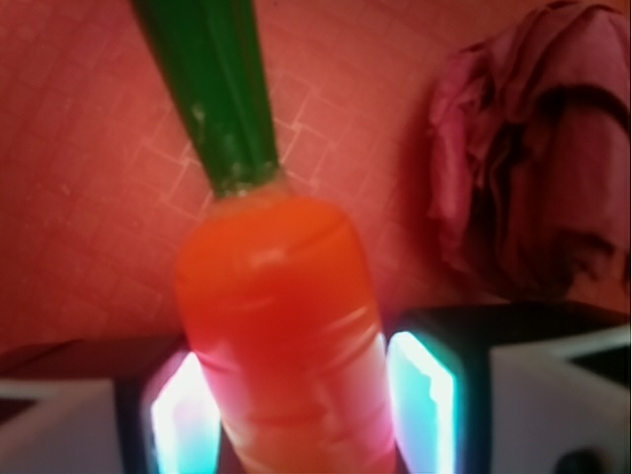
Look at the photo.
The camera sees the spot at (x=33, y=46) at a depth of 2.5 in.
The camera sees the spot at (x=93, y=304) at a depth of 2.7 in.
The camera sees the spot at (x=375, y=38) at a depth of 2.8 in.
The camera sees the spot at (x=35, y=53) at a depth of 2.5 in.
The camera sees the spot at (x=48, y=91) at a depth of 2.6 in.
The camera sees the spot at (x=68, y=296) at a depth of 2.6 in.
